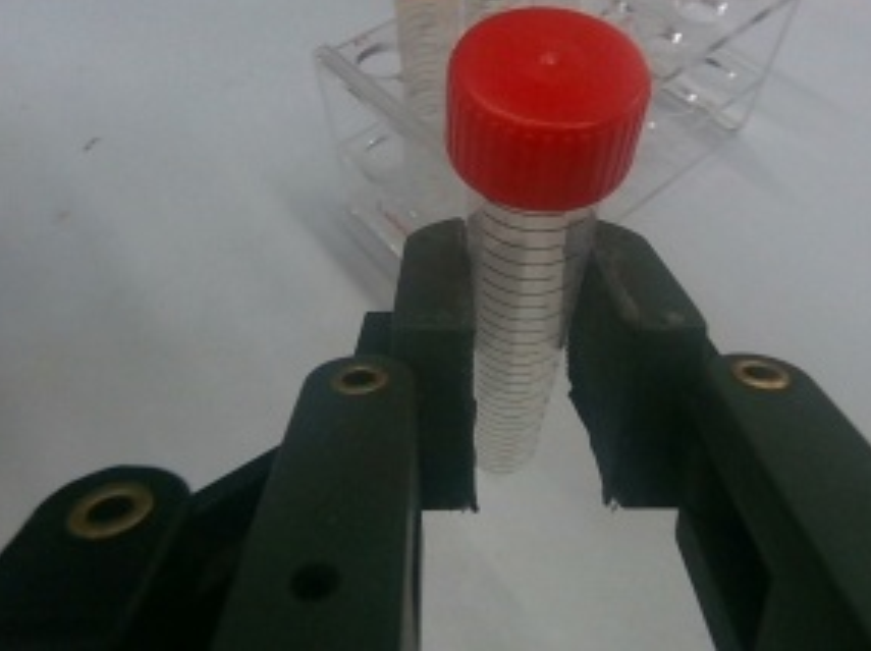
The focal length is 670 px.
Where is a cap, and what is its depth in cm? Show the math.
Location: (548, 84)
Edges: (541, 210), (554, 9)
Span in pixels = sqrt((554 - 541)**2 + (210 - 9)**2) = 201 px
True span ~ 2.0 cm
Depth = focal length * true span / span in pixels = 670 * 2.0 / 201 = 6.7 cm
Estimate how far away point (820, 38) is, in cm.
32.8
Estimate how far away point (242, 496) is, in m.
0.07
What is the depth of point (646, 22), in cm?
22.0
